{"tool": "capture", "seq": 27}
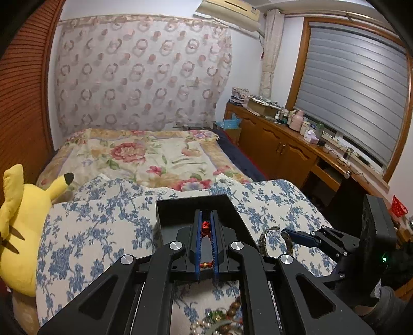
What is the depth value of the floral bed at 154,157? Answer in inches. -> 38.8 inches
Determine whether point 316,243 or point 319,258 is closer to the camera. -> point 316,243
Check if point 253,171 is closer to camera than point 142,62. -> yes
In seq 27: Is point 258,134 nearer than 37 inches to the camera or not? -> no
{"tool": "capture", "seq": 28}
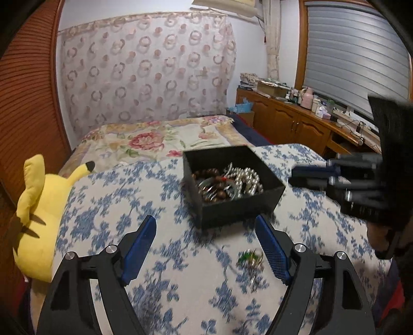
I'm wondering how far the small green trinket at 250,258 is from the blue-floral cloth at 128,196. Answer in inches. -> 8.6 inches
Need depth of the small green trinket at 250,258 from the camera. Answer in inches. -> 6.9 inches
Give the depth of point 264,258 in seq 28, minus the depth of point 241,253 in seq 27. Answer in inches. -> 4.4 inches
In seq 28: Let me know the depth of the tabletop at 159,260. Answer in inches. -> 6.9 inches
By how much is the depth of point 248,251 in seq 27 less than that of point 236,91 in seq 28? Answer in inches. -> 79.4 inches
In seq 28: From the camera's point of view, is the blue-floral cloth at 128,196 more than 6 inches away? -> yes
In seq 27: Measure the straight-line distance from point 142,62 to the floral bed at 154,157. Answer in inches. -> 51.9 inches
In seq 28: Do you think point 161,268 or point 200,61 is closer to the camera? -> point 161,268
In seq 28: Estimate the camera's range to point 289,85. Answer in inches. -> 63.9 inches
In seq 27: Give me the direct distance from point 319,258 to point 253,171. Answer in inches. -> 32.5 inches
